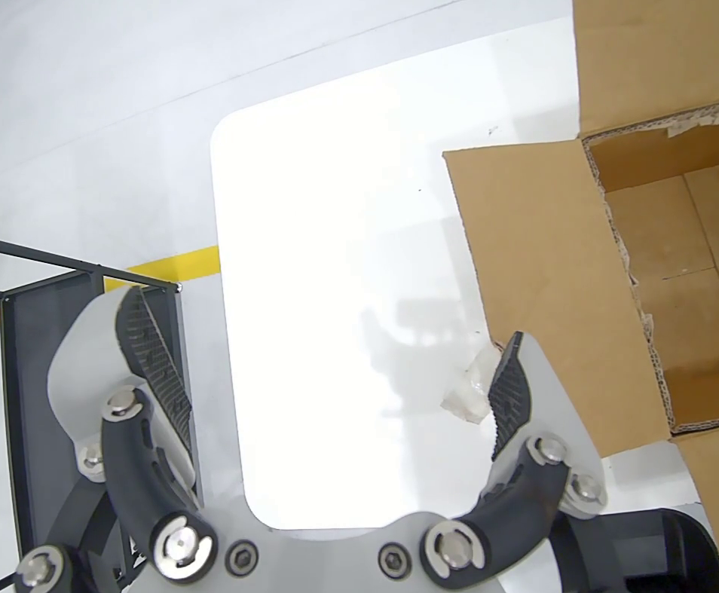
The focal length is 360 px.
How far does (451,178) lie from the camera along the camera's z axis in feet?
0.88

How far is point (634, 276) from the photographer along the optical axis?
42.8 centimetres

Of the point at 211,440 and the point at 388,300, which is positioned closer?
the point at 388,300

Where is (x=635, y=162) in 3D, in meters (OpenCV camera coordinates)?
(0.256, -0.124, 0.356)

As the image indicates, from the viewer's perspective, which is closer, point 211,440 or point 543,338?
point 543,338

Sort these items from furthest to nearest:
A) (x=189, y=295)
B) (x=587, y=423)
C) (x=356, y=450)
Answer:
1. (x=189, y=295)
2. (x=356, y=450)
3. (x=587, y=423)

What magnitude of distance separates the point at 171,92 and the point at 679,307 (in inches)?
62.40

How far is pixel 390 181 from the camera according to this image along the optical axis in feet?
1.59

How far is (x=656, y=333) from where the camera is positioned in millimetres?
416

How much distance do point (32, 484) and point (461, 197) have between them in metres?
1.25

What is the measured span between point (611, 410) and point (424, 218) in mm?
290

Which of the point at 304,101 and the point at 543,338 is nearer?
the point at 543,338

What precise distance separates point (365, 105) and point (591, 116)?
299 millimetres

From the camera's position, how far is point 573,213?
0.28 meters

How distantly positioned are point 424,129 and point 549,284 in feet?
1.01

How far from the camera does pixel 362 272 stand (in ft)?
1.55

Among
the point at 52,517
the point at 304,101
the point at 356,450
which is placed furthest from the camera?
the point at 52,517

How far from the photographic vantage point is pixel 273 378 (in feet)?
1.53

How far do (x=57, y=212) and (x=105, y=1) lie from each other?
3.219 ft

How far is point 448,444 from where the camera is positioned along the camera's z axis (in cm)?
42.9

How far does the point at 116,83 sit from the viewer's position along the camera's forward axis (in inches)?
52.78

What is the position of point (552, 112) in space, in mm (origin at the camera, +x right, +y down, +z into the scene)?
(236, -225, 468)

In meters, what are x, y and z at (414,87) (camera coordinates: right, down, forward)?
(0.073, -0.279, 0.495)
